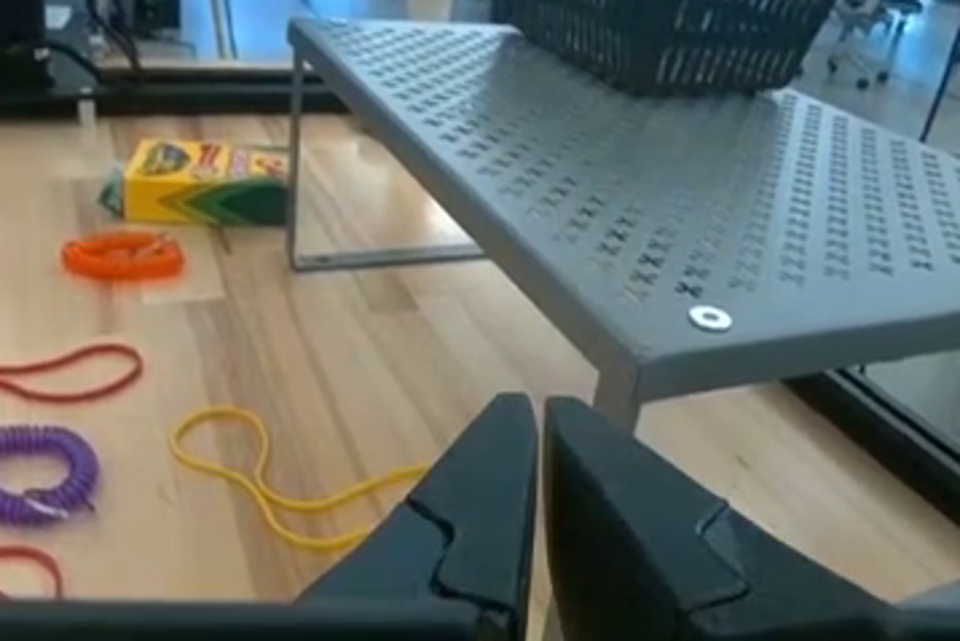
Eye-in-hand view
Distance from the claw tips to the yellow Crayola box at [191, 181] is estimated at 449 mm.
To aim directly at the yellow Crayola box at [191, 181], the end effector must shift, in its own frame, down.
